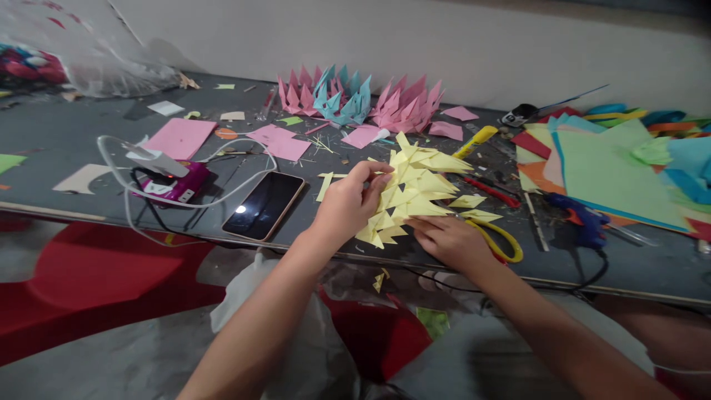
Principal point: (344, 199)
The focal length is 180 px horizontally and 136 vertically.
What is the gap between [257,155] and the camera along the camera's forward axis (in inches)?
14.16

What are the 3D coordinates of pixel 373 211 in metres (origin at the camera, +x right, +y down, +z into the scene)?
(0.031, 0.017, 0.186)

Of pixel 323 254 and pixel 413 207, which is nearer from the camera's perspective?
pixel 323 254

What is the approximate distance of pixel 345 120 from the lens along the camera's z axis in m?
0.415

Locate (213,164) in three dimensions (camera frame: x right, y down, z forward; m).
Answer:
(-0.249, -0.088, 0.335)

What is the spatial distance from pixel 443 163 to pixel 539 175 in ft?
1.224

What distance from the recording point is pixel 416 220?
259 millimetres

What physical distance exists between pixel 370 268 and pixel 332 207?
862mm

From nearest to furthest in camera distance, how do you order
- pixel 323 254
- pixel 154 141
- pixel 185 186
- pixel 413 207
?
pixel 323 254 < pixel 413 207 < pixel 185 186 < pixel 154 141

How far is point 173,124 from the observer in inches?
14.78

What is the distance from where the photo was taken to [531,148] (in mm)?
435

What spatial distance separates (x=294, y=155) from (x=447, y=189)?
296 millimetres

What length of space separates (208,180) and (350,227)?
0.972 feet

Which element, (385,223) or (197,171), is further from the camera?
(197,171)

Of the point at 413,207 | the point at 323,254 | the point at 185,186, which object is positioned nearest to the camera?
the point at 323,254

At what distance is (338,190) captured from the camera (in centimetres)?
17.0

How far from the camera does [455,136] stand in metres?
0.442

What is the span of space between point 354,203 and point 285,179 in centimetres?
19.7

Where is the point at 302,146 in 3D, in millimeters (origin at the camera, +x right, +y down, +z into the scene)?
(-91, -152, 381)

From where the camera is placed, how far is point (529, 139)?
456 mm

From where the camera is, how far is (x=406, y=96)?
0.445 metres

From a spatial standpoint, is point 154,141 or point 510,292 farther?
point 154,141

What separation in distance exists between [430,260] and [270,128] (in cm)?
47.7
